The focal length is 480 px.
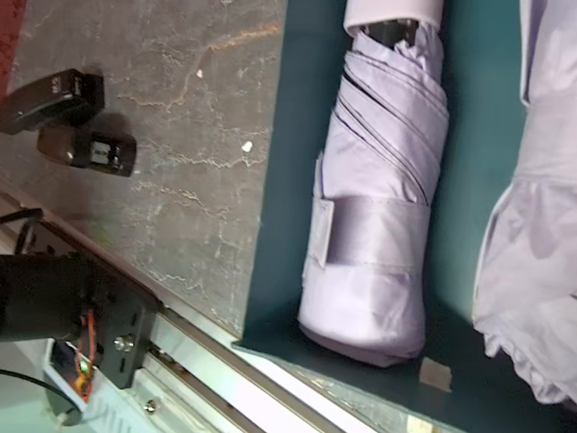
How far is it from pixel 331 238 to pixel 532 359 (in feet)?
0.34

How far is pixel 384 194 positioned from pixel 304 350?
77mm

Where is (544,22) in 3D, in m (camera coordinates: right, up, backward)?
(0.093, 0.066, -0.160)

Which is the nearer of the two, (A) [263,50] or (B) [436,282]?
(B) [436,282]

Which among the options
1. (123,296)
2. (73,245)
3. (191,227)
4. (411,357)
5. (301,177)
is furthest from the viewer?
(73,245)

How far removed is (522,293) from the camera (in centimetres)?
14.5

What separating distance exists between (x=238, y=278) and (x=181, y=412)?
3.98 inches

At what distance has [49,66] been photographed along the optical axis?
0.56 meters

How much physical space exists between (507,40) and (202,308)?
0.26 meters

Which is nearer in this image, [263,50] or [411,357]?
[411,357]

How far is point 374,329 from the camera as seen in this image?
0.21m

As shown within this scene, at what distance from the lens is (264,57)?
340mm

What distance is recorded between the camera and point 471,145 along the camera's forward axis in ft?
0.74

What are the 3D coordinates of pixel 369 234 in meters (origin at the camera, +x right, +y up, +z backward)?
(0.037, -0.007, -0.211)

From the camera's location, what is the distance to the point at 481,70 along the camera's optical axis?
0.22 metres

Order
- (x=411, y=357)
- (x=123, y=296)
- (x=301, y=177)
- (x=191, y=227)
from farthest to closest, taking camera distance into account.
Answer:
(x=123, y=296), (x=191, y=227), (x=301, y=177), (x=411, y=357)

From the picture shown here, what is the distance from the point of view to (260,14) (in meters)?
0.35

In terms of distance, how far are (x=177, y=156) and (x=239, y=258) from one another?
0.339 ft

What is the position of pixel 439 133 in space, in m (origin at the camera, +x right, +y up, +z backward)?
(0.071, 0.036, -0.215)

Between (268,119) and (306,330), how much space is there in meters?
0.15

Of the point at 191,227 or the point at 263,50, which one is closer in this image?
the point at 263,50

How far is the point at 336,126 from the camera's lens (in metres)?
0.23

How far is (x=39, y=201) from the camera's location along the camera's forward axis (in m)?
0.55
